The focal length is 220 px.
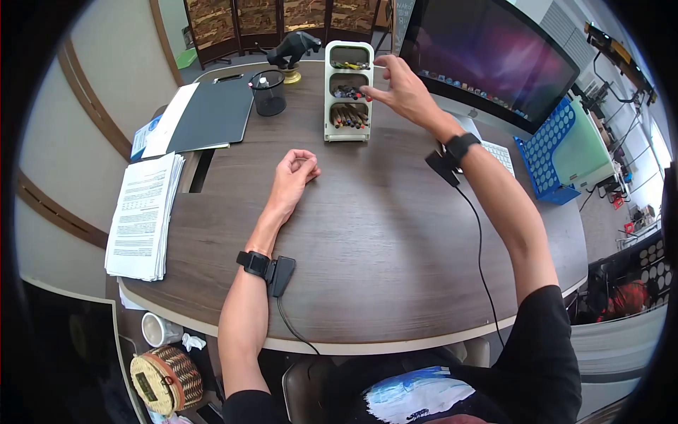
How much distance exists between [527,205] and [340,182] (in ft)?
1.173

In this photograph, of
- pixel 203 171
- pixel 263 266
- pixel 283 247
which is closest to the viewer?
pixel 263 266

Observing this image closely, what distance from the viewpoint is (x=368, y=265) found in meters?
0.385

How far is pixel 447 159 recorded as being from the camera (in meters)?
0.338

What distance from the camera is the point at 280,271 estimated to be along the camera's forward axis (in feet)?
1.090

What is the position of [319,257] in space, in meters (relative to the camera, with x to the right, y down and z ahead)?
(-0.048, 0.074, 0.376)

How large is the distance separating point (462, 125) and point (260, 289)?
71.4cm

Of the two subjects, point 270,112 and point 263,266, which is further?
point 270,112

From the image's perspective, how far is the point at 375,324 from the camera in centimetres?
35.7

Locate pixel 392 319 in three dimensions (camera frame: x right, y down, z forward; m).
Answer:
(0.084, 0.193, 0.367)

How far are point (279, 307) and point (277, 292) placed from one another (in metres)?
0.027

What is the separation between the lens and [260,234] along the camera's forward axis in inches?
12.91

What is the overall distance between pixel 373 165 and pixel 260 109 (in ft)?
1.124

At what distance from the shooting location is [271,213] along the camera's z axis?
0.336 meters

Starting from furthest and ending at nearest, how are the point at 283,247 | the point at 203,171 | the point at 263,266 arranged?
the point at 203,171, the point at 283,247, the point at 263,266

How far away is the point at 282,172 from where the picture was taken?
0.361 meters

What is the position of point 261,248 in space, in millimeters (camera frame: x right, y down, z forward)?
(-138, 52, 330)

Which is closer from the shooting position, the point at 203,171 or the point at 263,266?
the point at 263,266

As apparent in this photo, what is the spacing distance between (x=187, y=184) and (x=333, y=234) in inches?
15.87

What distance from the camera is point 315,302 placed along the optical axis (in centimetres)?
35.0

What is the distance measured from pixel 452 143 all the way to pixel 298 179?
258mm

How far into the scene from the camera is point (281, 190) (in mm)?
349
